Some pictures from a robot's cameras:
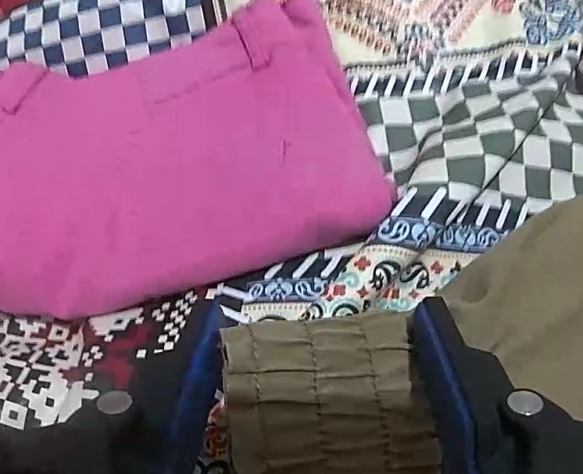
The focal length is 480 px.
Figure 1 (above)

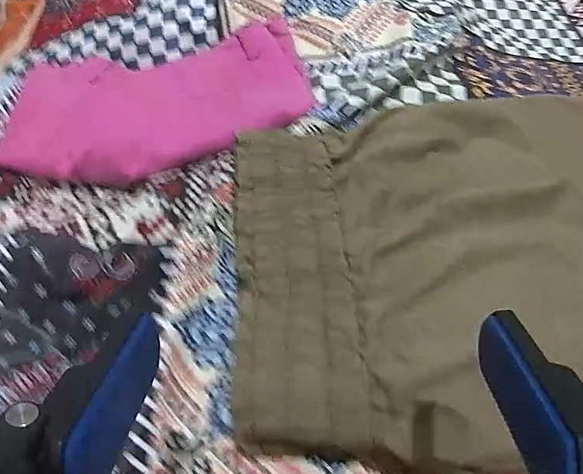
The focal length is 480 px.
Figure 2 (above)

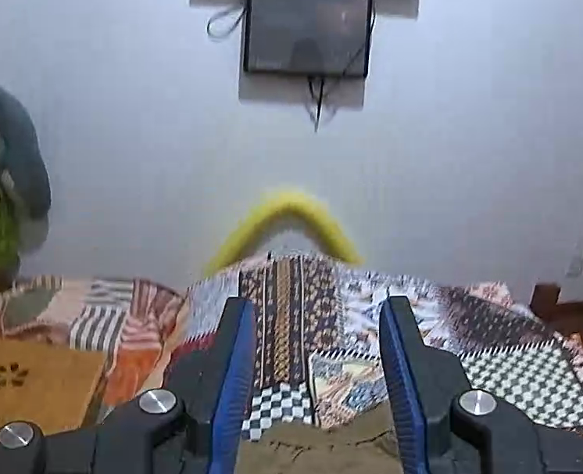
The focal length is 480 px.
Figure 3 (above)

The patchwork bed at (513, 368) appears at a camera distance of 28.2 in.
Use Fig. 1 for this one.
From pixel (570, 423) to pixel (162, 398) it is 2.9 in.
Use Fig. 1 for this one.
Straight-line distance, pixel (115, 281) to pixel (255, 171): 2.9 in.
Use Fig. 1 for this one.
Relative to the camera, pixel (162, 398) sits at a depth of 3.3 in.
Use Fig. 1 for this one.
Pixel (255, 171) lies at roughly 7.7 in from the camera.
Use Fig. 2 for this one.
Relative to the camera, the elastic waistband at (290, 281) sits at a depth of 8.3 in.
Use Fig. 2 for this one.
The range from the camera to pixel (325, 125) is 12.1 in.
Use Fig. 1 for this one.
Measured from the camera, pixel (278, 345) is 4.6 in away.
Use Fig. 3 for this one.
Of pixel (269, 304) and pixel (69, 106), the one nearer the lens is pixel (269, 304).
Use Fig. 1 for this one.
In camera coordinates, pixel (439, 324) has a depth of 4.2 in.
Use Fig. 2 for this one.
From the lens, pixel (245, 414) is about 6.5 in away.
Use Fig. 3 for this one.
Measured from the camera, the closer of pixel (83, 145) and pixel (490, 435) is pixel (490, 435).
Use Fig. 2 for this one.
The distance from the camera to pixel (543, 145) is 12.3 in.
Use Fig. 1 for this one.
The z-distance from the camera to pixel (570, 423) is 2.8 in.
